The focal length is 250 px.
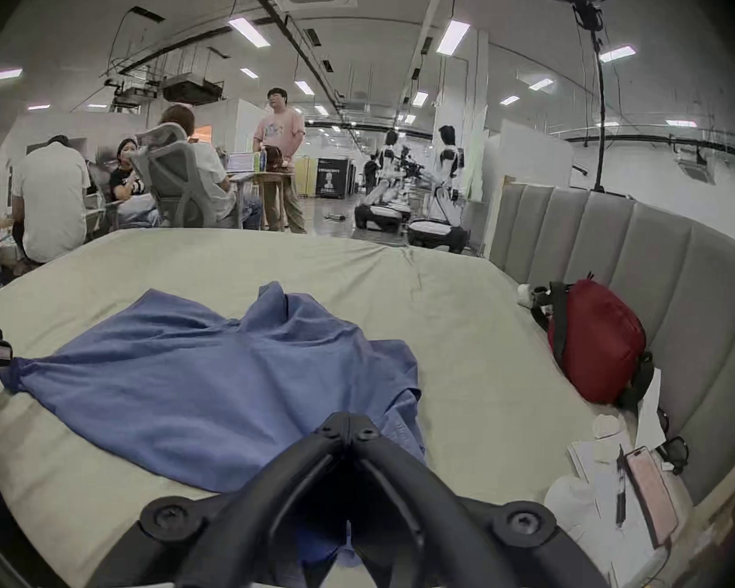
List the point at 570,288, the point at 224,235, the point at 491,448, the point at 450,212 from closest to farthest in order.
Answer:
the point at 491,448, the point at 570,288, the point at 224,235, the point at 450,212

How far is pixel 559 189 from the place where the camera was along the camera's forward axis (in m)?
0.58

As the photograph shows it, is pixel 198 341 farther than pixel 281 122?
No

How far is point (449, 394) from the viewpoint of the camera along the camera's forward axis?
0.31 m

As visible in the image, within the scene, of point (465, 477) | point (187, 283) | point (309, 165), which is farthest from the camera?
point (309, 165)

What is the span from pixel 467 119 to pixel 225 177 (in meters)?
5.59

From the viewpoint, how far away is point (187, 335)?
0.31 meters

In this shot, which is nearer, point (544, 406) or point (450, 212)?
point (544, 406)

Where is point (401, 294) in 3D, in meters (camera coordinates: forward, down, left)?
(0.585, 0.001, -0.078)

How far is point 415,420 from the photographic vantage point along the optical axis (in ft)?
0.81

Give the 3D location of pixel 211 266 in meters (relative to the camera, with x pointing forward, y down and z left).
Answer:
(0.600, -0.077, 0.418)

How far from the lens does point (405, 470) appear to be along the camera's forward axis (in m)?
0.06

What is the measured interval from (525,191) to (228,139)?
6935 millimetres

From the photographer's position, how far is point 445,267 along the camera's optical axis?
83.1cm

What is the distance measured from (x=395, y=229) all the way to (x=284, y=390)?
12.190ft

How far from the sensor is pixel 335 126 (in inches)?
247.80

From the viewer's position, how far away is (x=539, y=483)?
185mm

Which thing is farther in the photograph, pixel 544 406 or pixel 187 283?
pixel 187 283

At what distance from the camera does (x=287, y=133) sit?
221.5 centimetres

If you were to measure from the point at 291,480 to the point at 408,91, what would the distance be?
789.6 centimetres

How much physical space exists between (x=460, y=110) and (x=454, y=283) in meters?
5.88

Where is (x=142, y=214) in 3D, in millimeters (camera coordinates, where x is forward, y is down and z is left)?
(1278, -586, 1581)

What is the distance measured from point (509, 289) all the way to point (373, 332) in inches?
21.07
